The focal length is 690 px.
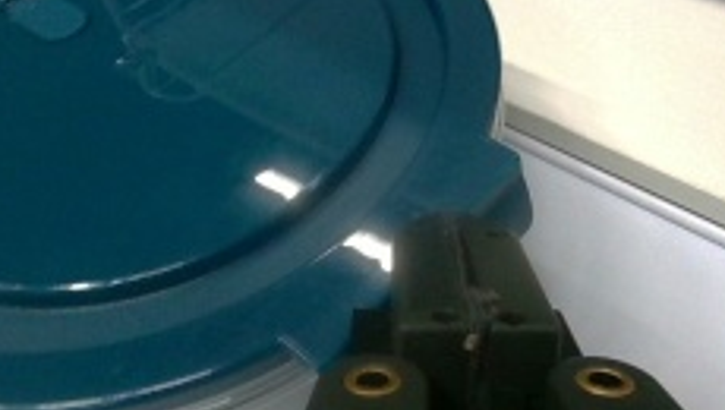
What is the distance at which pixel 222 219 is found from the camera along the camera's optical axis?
98 millimetres

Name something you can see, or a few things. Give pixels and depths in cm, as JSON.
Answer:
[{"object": "teal clip-on lid", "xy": [124, 130], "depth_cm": 12.6}]

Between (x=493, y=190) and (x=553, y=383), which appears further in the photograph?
(x=493, y=190)

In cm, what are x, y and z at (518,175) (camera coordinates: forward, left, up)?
(10.0, -2.3, 0.4)

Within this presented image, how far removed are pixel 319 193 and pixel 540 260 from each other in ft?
0.323

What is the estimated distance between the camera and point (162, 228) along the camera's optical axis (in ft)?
0.320

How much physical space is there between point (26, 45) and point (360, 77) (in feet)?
0.248

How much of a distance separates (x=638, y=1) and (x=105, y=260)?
0.192m

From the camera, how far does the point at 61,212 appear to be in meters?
0.120

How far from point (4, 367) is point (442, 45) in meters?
0.092

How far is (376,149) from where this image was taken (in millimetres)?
108

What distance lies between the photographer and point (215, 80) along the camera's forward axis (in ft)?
0.414

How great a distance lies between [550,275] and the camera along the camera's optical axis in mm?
177

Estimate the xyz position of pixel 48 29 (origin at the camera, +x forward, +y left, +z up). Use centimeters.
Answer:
(15.0, 6.7, 3.7)

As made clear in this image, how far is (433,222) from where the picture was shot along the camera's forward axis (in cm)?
9.5

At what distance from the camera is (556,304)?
172mm

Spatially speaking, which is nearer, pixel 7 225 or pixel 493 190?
pixel 493 190

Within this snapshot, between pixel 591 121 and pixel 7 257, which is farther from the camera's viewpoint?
pixel 591 121
